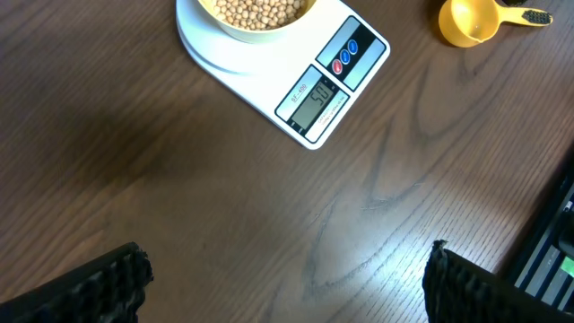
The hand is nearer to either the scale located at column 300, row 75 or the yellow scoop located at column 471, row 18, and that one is the scale.
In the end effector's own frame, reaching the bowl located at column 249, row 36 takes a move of 3.6cm to the left, 5.8cm up and 21.4cm forward.
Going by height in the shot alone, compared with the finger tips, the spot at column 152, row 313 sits lower.
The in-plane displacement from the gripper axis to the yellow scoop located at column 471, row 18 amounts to 21.2cm to the right and 7.4cm up.
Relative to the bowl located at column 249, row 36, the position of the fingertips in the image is lower.
